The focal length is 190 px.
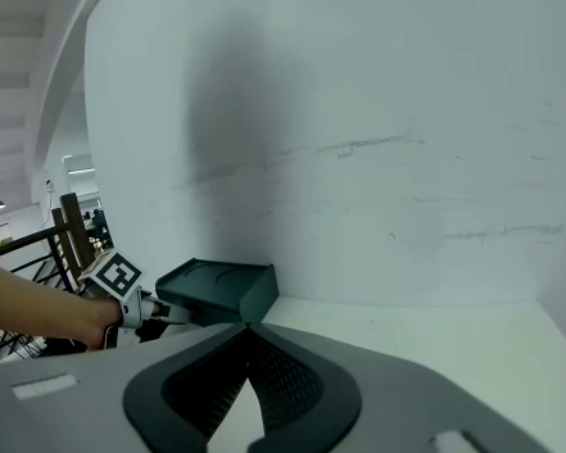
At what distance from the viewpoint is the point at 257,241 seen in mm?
406

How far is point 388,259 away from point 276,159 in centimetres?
26.3

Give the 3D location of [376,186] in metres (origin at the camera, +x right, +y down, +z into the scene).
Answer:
(0.150, -0.063, 0.299)

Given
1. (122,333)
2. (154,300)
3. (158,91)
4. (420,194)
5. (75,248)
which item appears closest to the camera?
(122,333)

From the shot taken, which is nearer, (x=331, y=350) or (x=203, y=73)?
(x=331, y=350)

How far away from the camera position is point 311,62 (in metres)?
0.27

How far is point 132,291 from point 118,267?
44 mm

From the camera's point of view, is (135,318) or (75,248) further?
(75,248)

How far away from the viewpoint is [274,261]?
0.41 metres

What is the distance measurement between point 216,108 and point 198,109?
0.168ft

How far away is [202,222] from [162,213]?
162 millimetres

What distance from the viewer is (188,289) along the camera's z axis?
360 millimetres

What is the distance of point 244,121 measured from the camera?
1.107ft

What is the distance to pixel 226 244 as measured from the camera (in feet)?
1.44

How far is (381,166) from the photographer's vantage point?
0.29m

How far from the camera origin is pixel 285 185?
0.35 m

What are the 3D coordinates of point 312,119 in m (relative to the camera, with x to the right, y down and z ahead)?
(0.052, -0.174, 0.300)

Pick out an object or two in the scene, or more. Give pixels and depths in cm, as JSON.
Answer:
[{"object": "box", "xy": [217, 289], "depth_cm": 35.5}]
